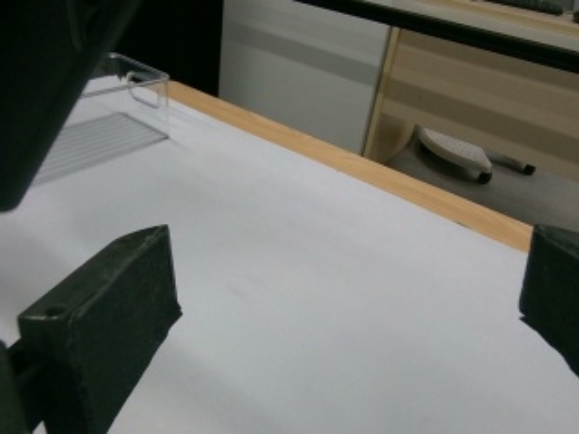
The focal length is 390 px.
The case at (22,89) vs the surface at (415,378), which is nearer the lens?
the case at (22,89)

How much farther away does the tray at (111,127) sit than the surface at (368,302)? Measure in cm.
17.4 cm

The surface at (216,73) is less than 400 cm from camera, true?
yep

